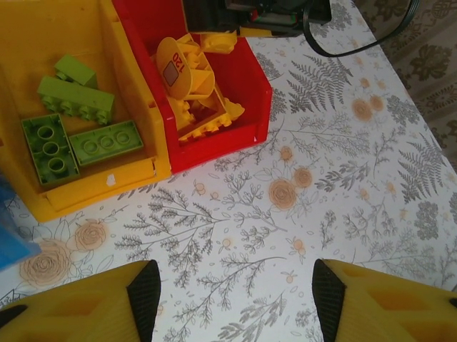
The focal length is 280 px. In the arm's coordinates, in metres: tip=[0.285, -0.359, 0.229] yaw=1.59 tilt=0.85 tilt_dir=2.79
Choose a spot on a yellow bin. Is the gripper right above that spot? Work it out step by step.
Yellow bin: pixel (43, 35)
Going straight down, the gripper lands at: (156, 267)
Offset right in the image ≈ -0.123 m
Offset up in the image ≈ 0.205 m
Image right, in the arm's axes = (cos(yaw), sin(yaw)) = (cos(1.59), sin(1.59)) = (-0.019, 1.000)
Image up, in the arm's axes = (-sin(yaw), cos(yaw)) = (-1.000, -0.019)
Move = offset right * image right + offset up * image up = -0.123 * (-0.019, 1.000) + 0.205 * (-1.000, -0.019) = (-0.203, -0.127) m
New position = tip + move = (0.285, -0.359) + (-0.203, -0.127) = (0.082, -0.486) m
Distance to move = sqrt((-0.203)^2 + (-0.127)^2) = 0.239 m
Lined up (within 0.02 m)? 0.239 >= 0.02, so no
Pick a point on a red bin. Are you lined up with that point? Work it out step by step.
Red bin: pixel (235, 135)
Going straight down, the gripper lands at: (156, 267)
Offset right in the image ≈ 0.069 m
Offset up in the image ≈ 0.135 m
Image right, in the arm's axes = (cos(yaw), sin(yaw)) = (cos(1.59), sin(1.59)) = (-0.019, 1.000)
Image up, in the arm's axes = (-sin(yaw), cos(yaw)) = (-1.000, -0.019)
Move = offset right * image right + offset up * image up = 0.069 * (-0.019, 1.000) + 0.135 * (-1.000, -0.019) = (-0.136, 0.066) m
New position = tip + move = (0.285, -0.359) + (-0.136, 0.066) = (0.149, -0.293) m
Distance to move = sqrt((-0.136)^2 + 0.066^2) = 0.151 m
Lined up (within 0.02 m)? 0.151 >= 0.02, so no
